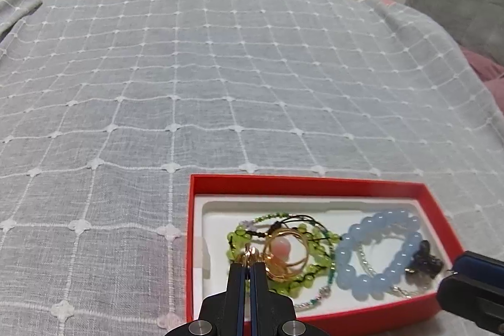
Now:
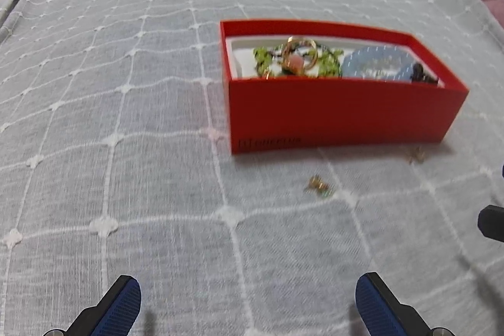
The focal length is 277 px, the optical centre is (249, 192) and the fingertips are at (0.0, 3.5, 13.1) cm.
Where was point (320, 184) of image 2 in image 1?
out of view
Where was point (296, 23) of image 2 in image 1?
[286, 180]
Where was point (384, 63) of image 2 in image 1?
[386, 230]
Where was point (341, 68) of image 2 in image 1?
[335, 256]
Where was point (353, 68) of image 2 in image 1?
[349, 248]
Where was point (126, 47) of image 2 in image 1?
[90, 150]
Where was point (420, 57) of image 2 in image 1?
[427, 213]
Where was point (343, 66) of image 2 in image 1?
[337, 251]
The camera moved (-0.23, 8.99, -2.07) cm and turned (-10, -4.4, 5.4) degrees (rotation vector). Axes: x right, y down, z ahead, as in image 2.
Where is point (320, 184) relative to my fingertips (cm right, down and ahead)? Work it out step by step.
Match in image 1: out of view, so can't triangulate
Estimated depth ≈ 15.3 cm
Right of the camera = (x - centre x) × depth / focal length = (320 - 249) × 15.3 / 277 = 3.9 cm
Down from the camera = (y - centre y) × depth / focal length = (184 - 192) × 15.3 / 277 = -0.4 cm
From the fingertips = (right, down, depth) - fingertips = (3.9, -0.4, 15.3) - (0.0, 3.5, 13.1) = (3.9, -3.9, 2.2) cm
Between the fingers? no
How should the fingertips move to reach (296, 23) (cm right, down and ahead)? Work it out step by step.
Match in image 1: (286, 180)
Lens distortion: too large to triangulate
Estimated depth ≈ 18.0 cm
Right of the camera ≈ 3.6 cm
Down from the camera ≈ -12.8 cm
From the fingertips = (right, down, depth) - fingertips = (3.6, -12.8, 18.0) - (0.0, 3.5, 13.1) = (3.6, -16.3, 4.9) cm
Between the fingers? no
